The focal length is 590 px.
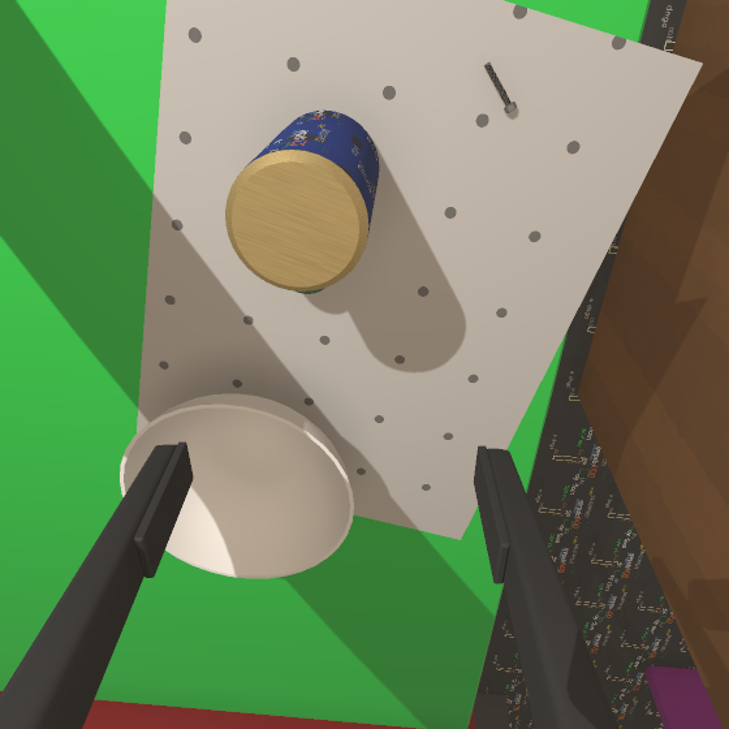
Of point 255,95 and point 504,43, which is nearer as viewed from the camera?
point 504,43

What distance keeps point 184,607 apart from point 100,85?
19.46 inches

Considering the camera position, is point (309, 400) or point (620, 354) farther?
point (620, 354)

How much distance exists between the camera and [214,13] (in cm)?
33.0

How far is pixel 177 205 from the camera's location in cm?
38.9

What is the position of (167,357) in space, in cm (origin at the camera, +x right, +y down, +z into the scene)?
(-15.2, -0.5, 45.1)

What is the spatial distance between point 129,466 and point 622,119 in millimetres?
406

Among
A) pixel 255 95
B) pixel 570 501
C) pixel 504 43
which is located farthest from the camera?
pixel 570 501

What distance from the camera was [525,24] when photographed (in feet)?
1.059

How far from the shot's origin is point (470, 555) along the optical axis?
54.4 cm

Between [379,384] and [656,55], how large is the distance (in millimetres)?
271

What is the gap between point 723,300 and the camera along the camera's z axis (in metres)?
0.802

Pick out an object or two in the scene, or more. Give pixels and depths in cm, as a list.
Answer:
- bowl [250, 486]: 51.0 cm
- bolt [500, 89]: 33.6 cm
- can [306, 203]: 25.9 cm

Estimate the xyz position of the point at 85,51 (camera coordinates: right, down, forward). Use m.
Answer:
(-0.164, -0.184, 0.344)

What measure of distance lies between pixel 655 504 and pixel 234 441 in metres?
0.764

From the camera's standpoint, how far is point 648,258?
1.041 m

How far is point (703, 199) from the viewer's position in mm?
870

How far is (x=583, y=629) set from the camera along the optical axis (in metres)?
1.817
